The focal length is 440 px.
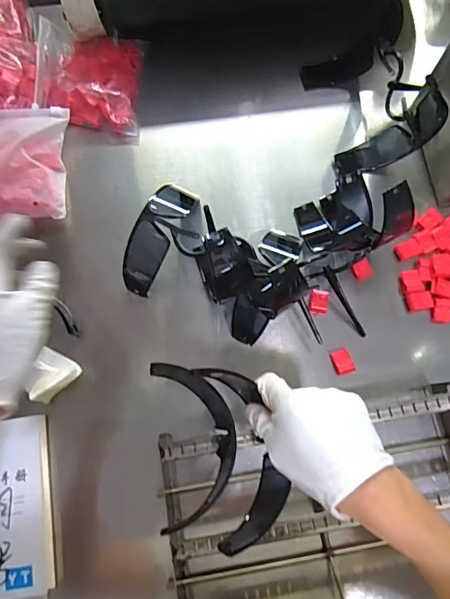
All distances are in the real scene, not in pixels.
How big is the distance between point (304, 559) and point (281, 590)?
2.53 inches

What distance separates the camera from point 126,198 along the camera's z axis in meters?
0.556

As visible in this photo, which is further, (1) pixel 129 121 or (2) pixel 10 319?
(1) pixel 129 121

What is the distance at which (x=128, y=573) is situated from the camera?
0.614m

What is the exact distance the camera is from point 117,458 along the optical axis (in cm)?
64.8

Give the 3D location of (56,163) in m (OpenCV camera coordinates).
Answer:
(-0.211, -0.171, 0.549)

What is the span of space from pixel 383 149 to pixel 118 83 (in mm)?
373

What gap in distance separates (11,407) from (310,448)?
20.9cm

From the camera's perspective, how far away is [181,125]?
0.591m

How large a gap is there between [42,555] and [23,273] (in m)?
0.295

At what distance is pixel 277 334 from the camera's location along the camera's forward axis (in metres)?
0.509

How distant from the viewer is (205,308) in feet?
1.684

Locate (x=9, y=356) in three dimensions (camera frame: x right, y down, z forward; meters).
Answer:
(-0.147, 0.039, 0.298)

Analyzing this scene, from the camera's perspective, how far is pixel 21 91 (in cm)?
54.6

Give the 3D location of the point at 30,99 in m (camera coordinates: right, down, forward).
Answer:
(-0.245, -0.253, 0.551)

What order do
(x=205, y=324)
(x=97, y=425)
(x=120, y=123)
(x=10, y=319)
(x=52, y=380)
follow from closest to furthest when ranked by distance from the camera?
(x=10, y=319), (x=52, y=380), (x=205, y=324), (x=120, y=123), (x=97, y=425)

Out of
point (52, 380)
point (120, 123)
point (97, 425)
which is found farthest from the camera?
point (97, 425)

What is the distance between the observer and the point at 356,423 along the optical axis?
0.329 meters

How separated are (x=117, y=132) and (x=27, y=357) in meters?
0.372

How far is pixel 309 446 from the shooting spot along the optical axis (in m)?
0.315

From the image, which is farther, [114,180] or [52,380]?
[114,180]

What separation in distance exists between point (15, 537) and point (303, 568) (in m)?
0.298

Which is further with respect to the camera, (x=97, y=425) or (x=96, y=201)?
(x=97, y=425)
